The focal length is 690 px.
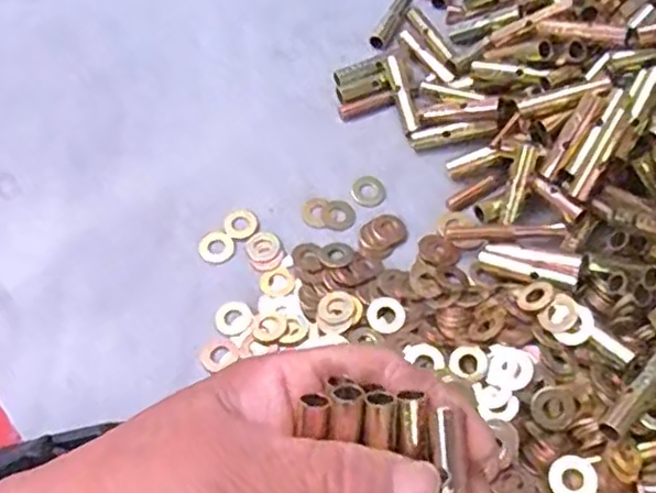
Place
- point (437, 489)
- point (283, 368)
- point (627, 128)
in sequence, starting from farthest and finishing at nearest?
point (627, 128) > point (283, 368) > point (437, 489)

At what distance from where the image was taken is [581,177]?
0.314 m

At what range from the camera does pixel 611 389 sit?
275 millimetres

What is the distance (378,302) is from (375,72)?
0.137 m

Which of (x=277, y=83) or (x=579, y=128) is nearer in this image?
(x=579, y=128)

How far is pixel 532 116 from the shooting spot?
0.332 m

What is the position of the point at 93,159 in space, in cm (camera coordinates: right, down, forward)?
(-11.7, -4.4, 34.6)

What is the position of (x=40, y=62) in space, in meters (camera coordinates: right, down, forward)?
(-0.154, -0.098, 0.370)

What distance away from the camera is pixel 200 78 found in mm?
371

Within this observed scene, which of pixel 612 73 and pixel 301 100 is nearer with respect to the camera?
pixel 612 73

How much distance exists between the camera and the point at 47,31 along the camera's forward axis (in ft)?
1.255

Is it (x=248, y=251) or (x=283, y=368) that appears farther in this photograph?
(x=248, y=251)

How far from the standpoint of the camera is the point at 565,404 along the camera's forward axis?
0.904 ft

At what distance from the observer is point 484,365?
0.287 meters

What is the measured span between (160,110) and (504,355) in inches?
8.31

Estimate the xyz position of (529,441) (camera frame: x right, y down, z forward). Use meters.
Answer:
(0.080, 0.077, 0.273)

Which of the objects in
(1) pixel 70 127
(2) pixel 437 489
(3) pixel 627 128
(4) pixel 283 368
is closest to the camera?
(2) pixel 437 489

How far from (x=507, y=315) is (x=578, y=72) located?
0.130 m

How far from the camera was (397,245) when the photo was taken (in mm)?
331

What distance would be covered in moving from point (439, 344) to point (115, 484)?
0.508 ft

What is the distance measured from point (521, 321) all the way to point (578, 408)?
0.134 feet

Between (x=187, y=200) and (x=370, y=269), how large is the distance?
0.096 metres

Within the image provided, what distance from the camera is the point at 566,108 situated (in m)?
0.326
